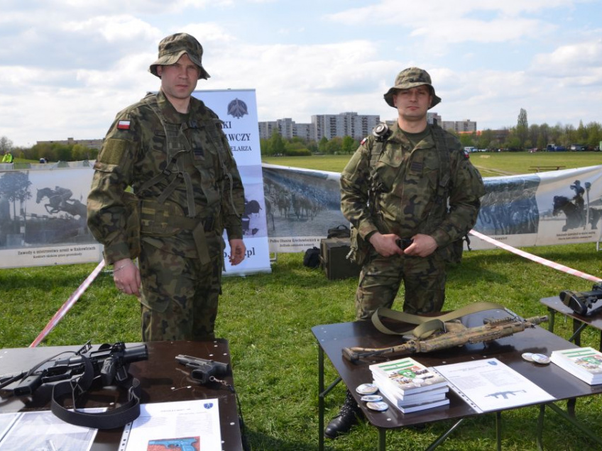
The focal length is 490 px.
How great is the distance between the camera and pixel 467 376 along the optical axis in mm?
2052

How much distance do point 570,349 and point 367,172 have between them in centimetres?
168

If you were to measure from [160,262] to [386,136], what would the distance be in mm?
1691

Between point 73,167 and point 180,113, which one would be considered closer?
point 180,113

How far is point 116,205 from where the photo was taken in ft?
8.08

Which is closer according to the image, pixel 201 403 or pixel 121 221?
pixel 201 403

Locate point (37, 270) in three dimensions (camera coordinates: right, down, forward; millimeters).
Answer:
(-4112, 705, 7720)

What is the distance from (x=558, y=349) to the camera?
2338mm

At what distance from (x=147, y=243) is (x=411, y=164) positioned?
5.65ft

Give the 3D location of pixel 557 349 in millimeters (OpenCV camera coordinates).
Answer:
(1206, 585, 2324)

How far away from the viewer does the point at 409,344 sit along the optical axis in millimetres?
2276

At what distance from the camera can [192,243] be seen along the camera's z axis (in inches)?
107

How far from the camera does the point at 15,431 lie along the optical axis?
5.11 feet

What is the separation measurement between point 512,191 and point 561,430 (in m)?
5.24

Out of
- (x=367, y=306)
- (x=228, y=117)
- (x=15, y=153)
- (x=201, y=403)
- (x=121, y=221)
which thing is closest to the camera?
(x=201, y=403)

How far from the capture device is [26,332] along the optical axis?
500 centimetres

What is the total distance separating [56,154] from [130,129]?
30324 mm

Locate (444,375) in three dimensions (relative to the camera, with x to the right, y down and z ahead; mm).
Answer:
(597, 627, 2063)

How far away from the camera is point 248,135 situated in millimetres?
6823

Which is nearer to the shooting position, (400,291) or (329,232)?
(400,291)

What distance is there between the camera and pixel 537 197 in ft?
25.9

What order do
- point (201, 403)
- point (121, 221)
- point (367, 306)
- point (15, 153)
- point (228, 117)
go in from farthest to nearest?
1. point (15, 153)
2. point (228, 117)
3. point (367, 306)
4. point (121, 221)
5. point (201, 403)

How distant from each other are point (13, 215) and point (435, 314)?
6365 millimetres
